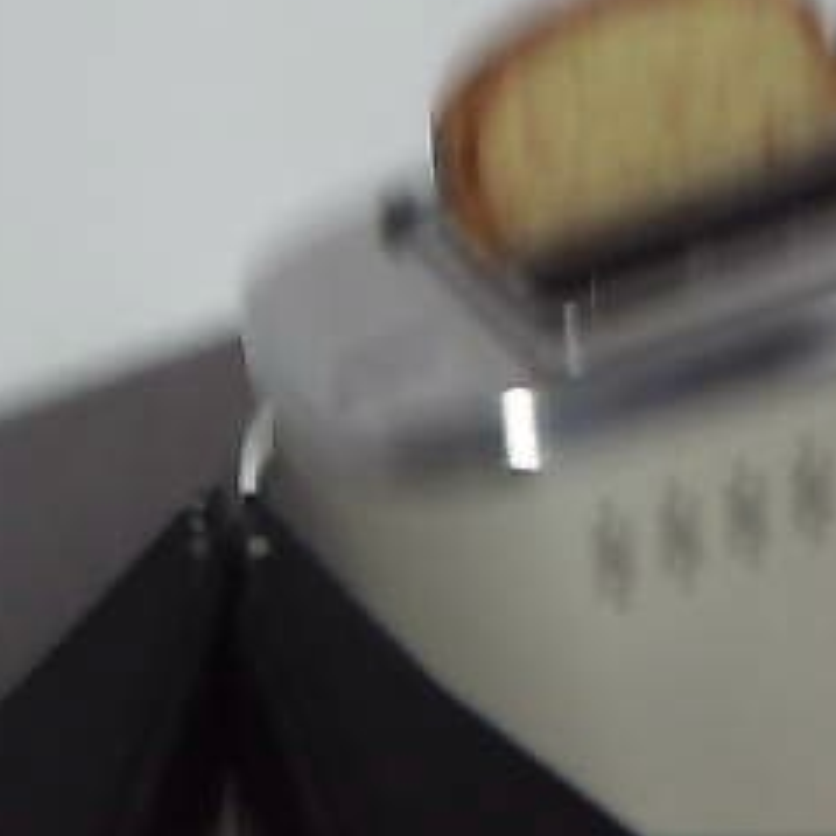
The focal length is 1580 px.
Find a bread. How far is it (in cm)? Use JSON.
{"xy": [683, 75], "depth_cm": 38.9}
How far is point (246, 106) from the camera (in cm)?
81.2
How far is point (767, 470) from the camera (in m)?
0.304
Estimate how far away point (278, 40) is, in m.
0.803
